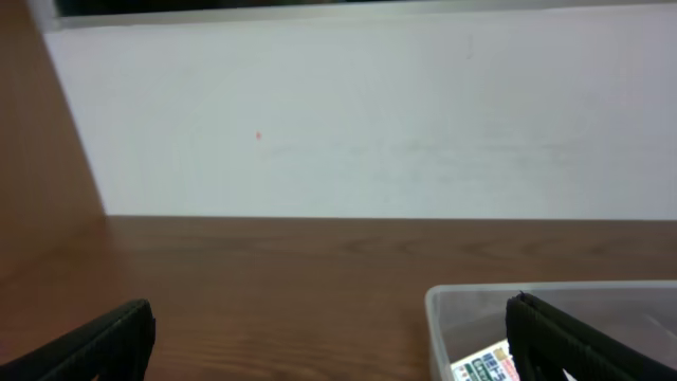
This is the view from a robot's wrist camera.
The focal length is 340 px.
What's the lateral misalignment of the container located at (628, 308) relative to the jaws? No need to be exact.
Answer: 11 in right.
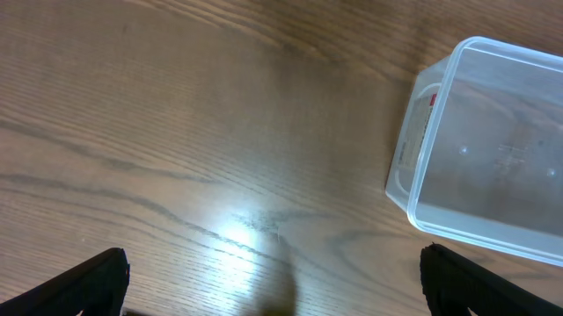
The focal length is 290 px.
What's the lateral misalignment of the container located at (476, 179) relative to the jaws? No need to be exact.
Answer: 10 in right.
